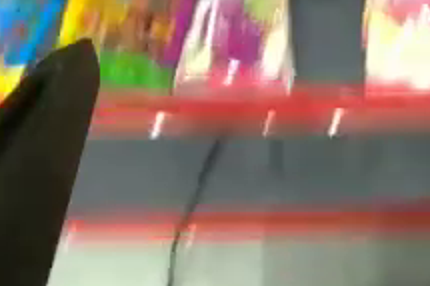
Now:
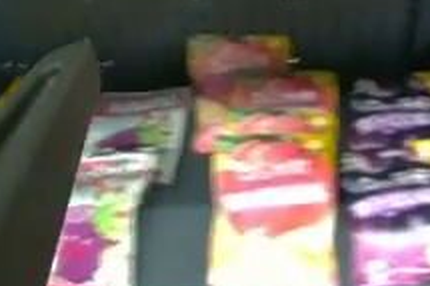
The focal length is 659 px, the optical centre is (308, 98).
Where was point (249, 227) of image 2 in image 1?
[403, 16]
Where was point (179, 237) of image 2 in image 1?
[329, 21]
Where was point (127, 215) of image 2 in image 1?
[280, 4]
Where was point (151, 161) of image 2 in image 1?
out of view
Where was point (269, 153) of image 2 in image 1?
out of view
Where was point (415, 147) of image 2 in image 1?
out of view
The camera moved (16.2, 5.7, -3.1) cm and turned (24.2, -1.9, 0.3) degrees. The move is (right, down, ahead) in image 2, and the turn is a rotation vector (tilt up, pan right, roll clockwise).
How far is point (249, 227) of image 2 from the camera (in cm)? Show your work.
Same point in image 1: (403, 16)
Lens distortion: small
Without the rotation = (403, 16) rotated by (-24.2, 1.9, -0.3) degrees = (430, 301)
Shift in x = 430 - 249 = 181 px
Pixels from centre = 430 - 308 = 122 px
Depth = (focal length × move right - pixels from centre × move ahead) / shift = (659 × 16.2 - 122 × (-3.1)) / 181 = (10675.8 - (-378.2)) / 181 = 11054 / 181 = 61.1 cm
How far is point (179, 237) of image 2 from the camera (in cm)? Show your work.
Same point in image 1: (329, 21)
Lens distortion: small
Without the rotation = (329, 21) rotated by (-24.2, 1.9, -0.3) degrees = (353, 306)
Shift in x = 353 - 179 = 174 px
Pixels from centre = 353 - 308 = 45 px
Depth = (focal length × move right - pixels from centre × move ahead) / shift = (659 × 16.2 - 45 × (-3.1)) / 174 = (10675.8 - (-139.5)) / 174 = 10815.3 / 174 = 62.2 cm
